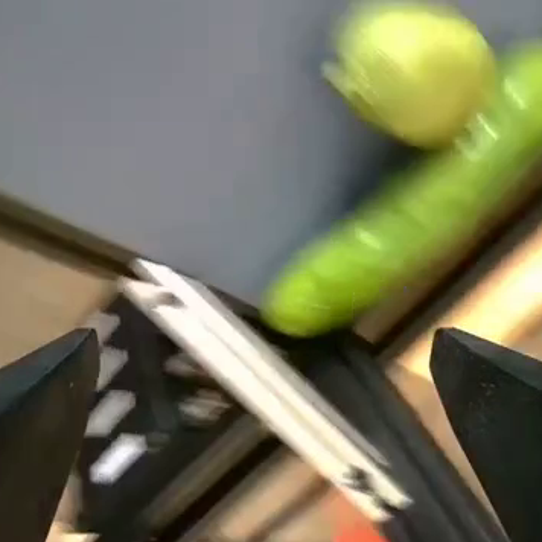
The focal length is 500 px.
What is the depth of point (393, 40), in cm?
17.1
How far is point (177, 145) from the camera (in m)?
0.204
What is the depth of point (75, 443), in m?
0.094
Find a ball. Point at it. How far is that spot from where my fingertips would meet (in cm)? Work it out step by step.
Where the fingertips would meet: at (279, 360), depth: about 10.9 cm
Ball: at (414, 70), depth: about 17.3 cm
Ahead = object depth - fingertip depth = 17.3 - 10.9 = 6.4 cm
Right of the fingertips: about 5.4 cm
Down from the fingertips: about -9.1 cm
Distance = sqrt(ahead^2 + right^2 + down^2) = sqrt(6.4^2 + 5.4^2 + (-9.1)^2) = 12.4 cm
